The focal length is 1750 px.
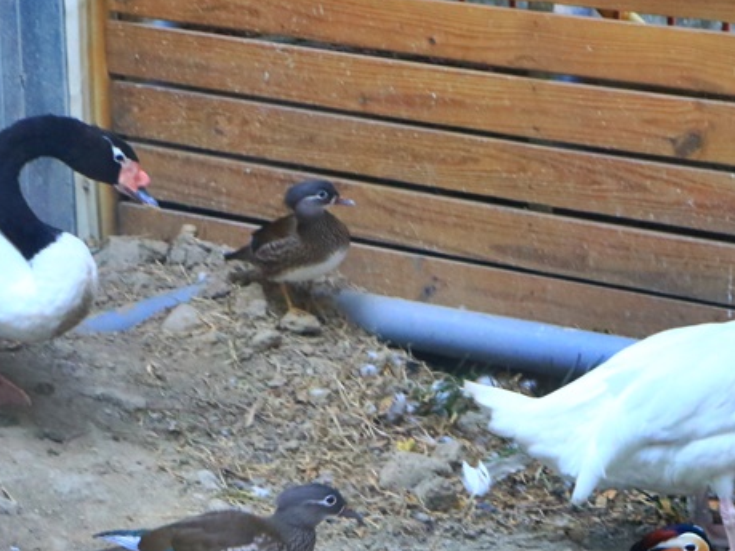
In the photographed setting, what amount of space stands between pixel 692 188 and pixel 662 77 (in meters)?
0.38

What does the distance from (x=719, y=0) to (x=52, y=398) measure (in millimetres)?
2546

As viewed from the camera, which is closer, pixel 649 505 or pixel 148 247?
pixel 649 505

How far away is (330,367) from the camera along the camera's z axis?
6325mm

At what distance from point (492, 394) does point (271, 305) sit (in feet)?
5.56

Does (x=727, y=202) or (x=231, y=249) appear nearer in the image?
(x=727, y=202)

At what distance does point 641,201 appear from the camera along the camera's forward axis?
6017mm

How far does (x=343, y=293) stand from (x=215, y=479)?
1332 millimetres

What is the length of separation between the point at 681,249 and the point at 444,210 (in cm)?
93

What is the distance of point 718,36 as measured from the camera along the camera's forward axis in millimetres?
5751

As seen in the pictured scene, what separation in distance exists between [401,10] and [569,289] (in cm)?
117

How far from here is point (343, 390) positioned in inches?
244

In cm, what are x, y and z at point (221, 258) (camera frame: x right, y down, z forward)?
(-57, -6, 687)

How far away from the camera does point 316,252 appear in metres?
6.33

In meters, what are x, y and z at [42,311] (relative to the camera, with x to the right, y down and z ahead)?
(-0.96, 0.11, 5.20)

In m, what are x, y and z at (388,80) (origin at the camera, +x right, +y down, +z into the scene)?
(0.08, -0.70, 6.41)

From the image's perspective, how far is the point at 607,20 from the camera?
5964mm

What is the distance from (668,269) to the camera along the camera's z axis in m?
6.01

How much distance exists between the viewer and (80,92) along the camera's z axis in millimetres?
6937

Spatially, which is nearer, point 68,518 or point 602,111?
point 68,518

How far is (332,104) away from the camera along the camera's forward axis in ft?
21.5
